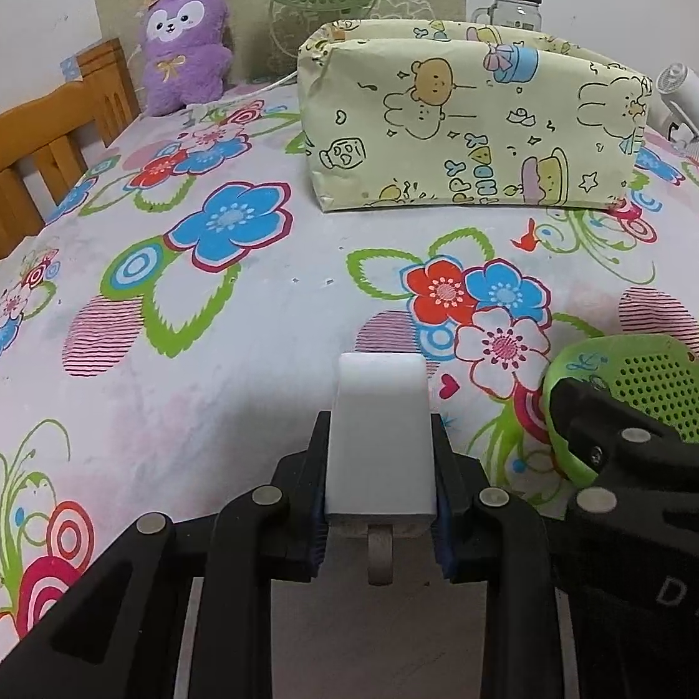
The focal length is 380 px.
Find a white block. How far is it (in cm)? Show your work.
Pixel: (381, 438)
Edge pixels: (328, 444), (431, 444)
Apparent span = 431 - 328 = 103 px
True span: about 2.5 cm
Depth = focal length * true span / apparent span = 380 * 2.5 / 103 = 9.2 cm
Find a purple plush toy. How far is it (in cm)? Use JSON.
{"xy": [183, 44], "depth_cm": 36.0}
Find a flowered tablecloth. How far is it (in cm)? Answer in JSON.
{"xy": [245, 338], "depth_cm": 16.2}
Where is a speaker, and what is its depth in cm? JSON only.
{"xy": [665, 387], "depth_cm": 12.5}
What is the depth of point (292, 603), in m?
0.094
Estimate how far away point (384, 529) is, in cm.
8.1
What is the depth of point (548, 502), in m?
0.110
